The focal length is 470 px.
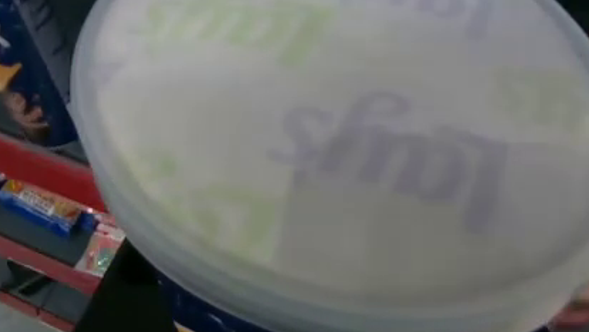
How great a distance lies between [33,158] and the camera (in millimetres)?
374

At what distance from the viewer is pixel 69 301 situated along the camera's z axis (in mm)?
1095

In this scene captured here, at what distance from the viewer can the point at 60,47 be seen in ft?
1.037

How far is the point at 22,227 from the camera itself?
76.6 centimetres

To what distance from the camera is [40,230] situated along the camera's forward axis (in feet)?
2.510

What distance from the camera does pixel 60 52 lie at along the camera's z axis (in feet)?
1.040
